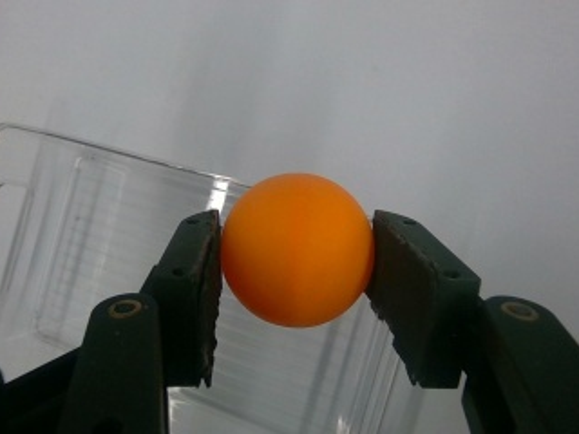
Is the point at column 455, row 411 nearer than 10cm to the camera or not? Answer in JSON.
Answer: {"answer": false}
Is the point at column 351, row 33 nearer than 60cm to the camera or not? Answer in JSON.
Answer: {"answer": true}
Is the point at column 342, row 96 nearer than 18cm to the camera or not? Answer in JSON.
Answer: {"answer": false}
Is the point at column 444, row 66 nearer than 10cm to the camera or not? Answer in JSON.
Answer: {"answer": false}
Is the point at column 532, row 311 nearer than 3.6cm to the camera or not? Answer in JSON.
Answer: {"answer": false}
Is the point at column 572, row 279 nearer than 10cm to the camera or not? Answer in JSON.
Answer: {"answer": false}
